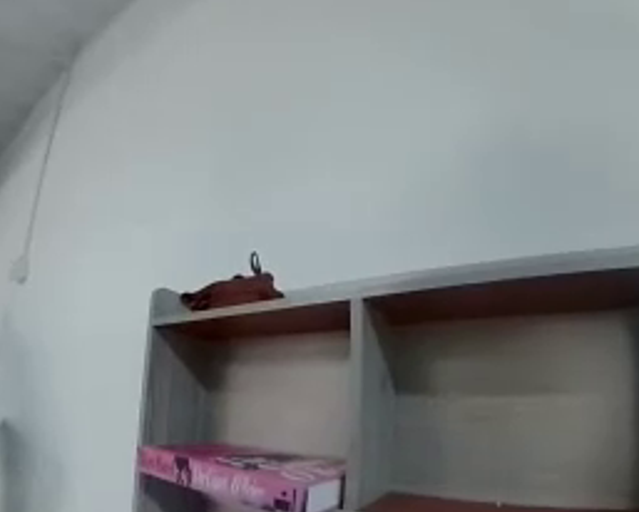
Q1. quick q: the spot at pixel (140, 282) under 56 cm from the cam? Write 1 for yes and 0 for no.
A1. 0

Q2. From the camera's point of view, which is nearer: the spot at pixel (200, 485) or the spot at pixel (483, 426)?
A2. spot at pixel (200, 485)

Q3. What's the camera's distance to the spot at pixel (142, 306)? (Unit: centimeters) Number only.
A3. 72.1

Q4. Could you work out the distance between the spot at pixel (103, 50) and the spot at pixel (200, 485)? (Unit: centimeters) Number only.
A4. 172.1

